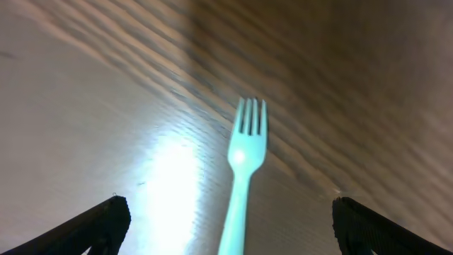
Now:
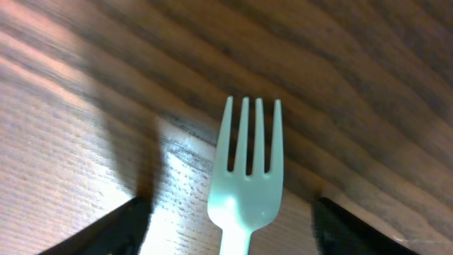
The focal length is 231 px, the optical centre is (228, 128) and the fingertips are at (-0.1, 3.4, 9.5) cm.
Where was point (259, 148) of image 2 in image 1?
[254, 122]
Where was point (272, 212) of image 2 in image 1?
[261, 158]
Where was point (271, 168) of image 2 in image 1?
[260, 133]
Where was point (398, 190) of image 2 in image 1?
[331, 155]
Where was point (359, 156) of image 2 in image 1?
[307, 133]
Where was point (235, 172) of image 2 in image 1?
[242, 133]
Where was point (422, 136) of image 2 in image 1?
[334, 120]
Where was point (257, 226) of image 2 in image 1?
[253, 168]
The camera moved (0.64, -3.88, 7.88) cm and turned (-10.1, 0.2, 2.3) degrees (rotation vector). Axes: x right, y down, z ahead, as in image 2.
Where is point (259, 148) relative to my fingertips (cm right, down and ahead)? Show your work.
Same point in image 1: (254, 122)
Lens distortion: small
Corrected for the turn = (254, 122) rotated by (10.1, -0.2, -2.3) degrees = (253, 80)
Shift in y = 80 - 148 = -68 px
Pixels from centre = 80 - 128 = -48 px
Depth = (focal length * move down - pixels from centre * move ahead) / shift = (231 * (-3.88) - (-48) * 7.88) / (-68) = (-896.28 - (-378.24)) / (-68) = -518.04 / (-68) = 7.6 cm
Right of the camera = (x - centre x) * depth / focal length = (259 - 228) * 7.6 / 231 = 1.0 cm
Down from the camera = (y - centre y) * depth / focal length = (148 - 128) * 7.6 / 231 = 0.7 cm
From the fingertips = (right, down, depth) - fingertips = (1.0, 0.7, 7.6) - (-0.1, 3.4, 9.5) = (1.1, -2.7, -1.9) cm
If I closed now, would that point be between the fingertips? no
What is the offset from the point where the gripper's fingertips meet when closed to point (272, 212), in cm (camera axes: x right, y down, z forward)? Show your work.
Same point in image 1: (261, 158)
Lens distortion: small
Corrected for the turn = (261, 158) rotated by (10.1, -0.2, -2.3) degrees = (260, 116)
Shift in y = 116 - 212 = -96 px
Pixels from centre = 116 - 128 = -12 px
Depth = (focal length * move down - pixels from centre * move ahead) / shift = (231 * (-3.88) - (-12) * 7.88) / (-96) = (-896.28 - (-94.56)) / (-96) = -801.72 / (-96) = 8.4 cm
Right of the camera = (x - centre x) * depth / focal length = (272 - 228) * 8.4 / 231 = 1.6 cm
Down from the camera = (y - centre y) * depth / focal length = (212 - 128) * 8.4 / 231 = 3.1 cm
From the fingertips = (right, down, depth) - fingertips = (1.6, 3.1, 8.4) - (-0.1, 3.4, 9.5) = (1.7, -0.3, -1.1) cm
If I closed now, would that point be between the fingertips? yes
